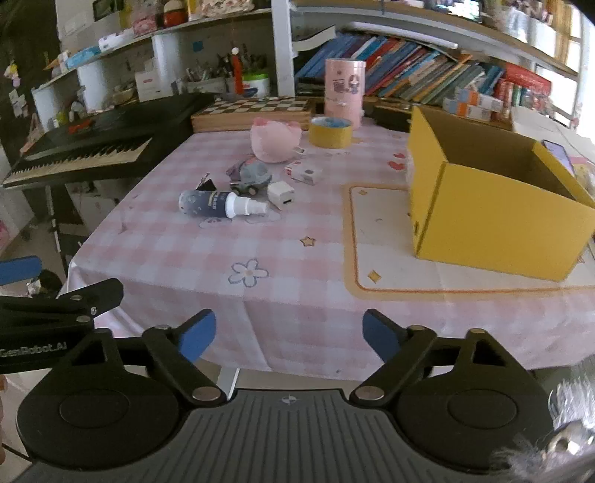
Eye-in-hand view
Question: If the arm adds an item to the right end of the row formed by the black clip and the yellow tape roll, which one does it go next to, the yellow tape roll or the black clip?
Answer: the yellow tape roll

Question: Would the white charger cube at (x=280, y=195) need a longer hook than the pink cylinder at (x=344, y=91) to pull it in to the camera?
Answer: no

Question: If the photo is rotated 90 degrees clockwise, which ends up farther right: the black clip or the pink cylinder at (x=344, y=91)?
Answer: the pink cylinder

Question: Suppose the open yellow box at (x=494, y=201) moved straight down the image without any sideways drift. Would it end up in the right half of the frame?
Answer: yes

Question: For someone standing opposite the camera and facing it, is the black clip to their right or left of the yellow tape roll?
Answer: right

Question: In a NumPy image array indexed as img[row, col] with row 0 at the top, is the row index of the pink cylinder at (x=344, y=91) larger than that of the black clip?
Answer: no

